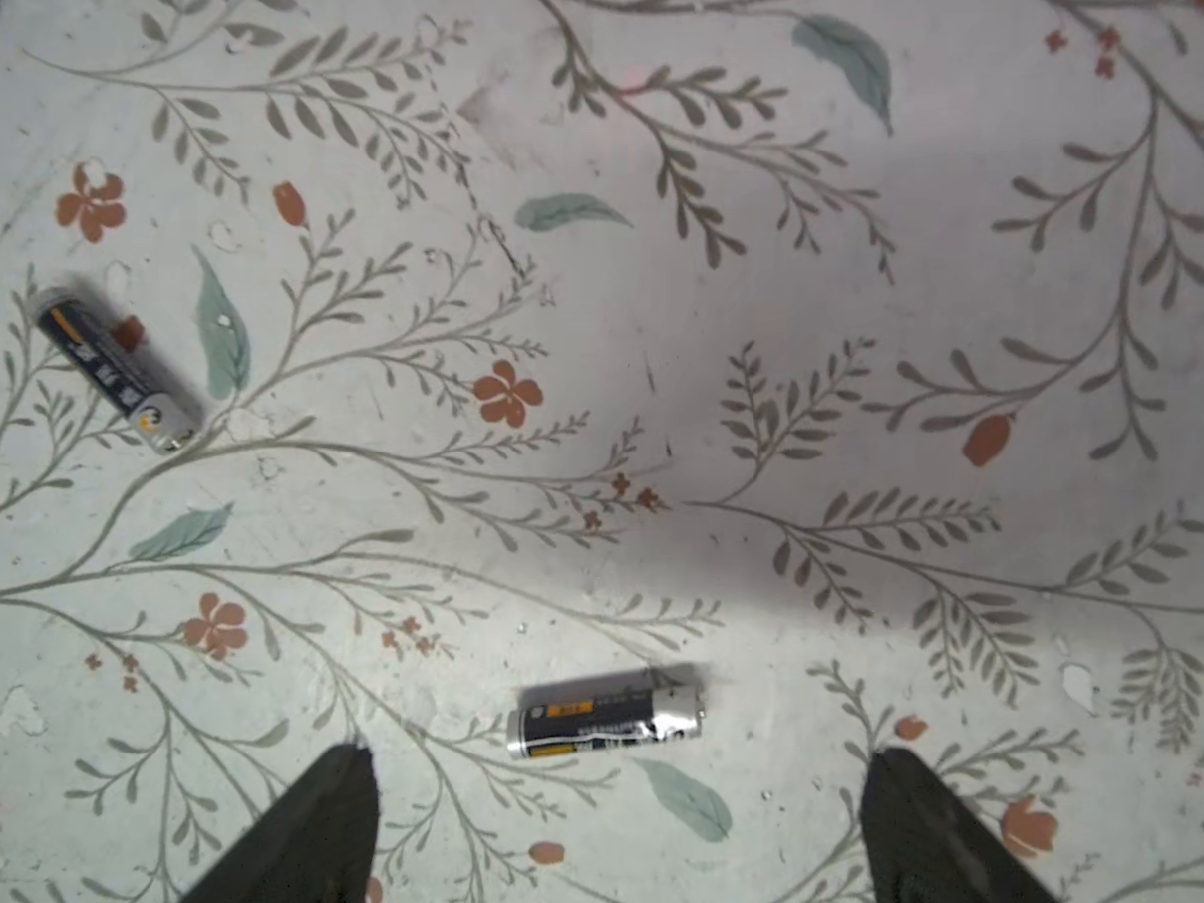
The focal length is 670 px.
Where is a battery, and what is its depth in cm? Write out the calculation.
Location: (644, 714)
Opposite edges: (507, 733), (702, 707)
Apparent span = √((702 - 507)² + (733 - 707)²) = 197 px
Physical span ≈ 4.4 cm
Distance = focal length · physical span / apparent span = 670 · 4.4 / 197 = 15.0 cm
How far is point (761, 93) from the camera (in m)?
0.14
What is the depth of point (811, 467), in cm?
14.3
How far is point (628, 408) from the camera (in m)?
0.14
